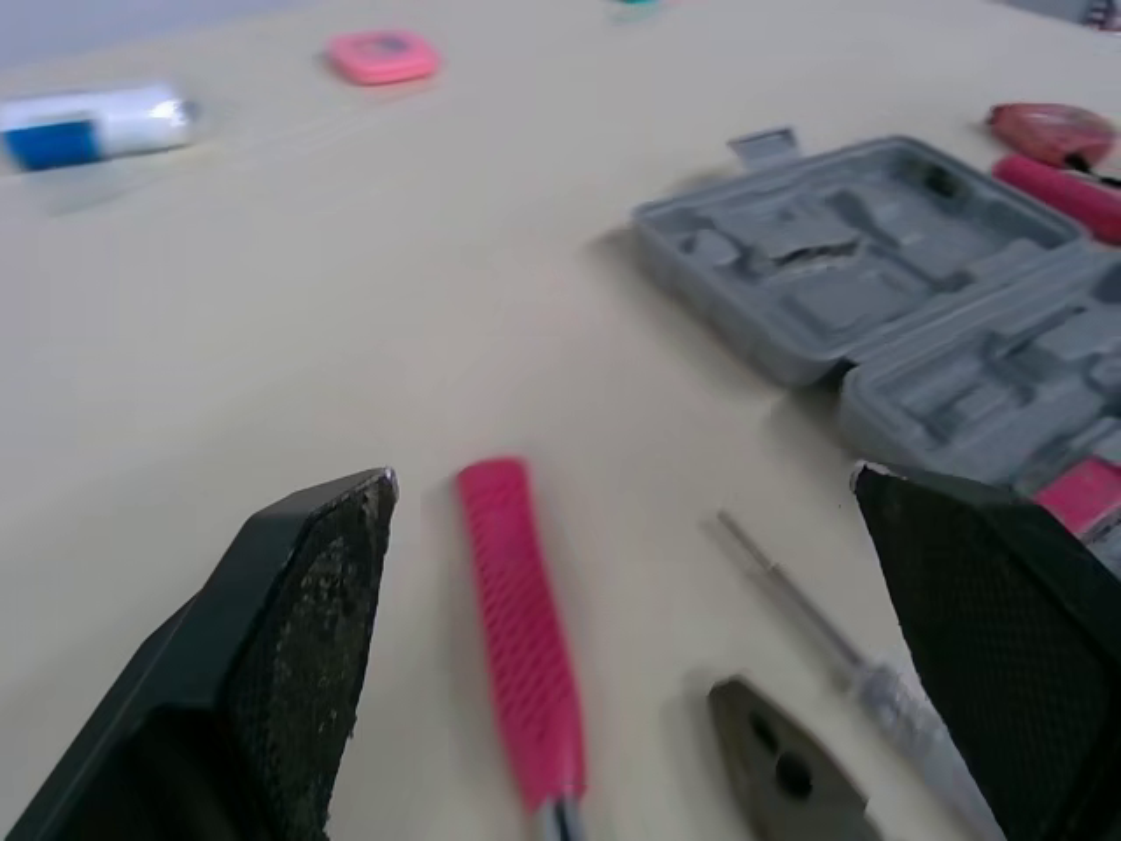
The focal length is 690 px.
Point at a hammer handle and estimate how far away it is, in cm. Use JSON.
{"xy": [521, 624], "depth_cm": 18.6}
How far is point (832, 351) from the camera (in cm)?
26.6
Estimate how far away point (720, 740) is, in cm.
17.1
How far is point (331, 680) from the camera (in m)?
0.075
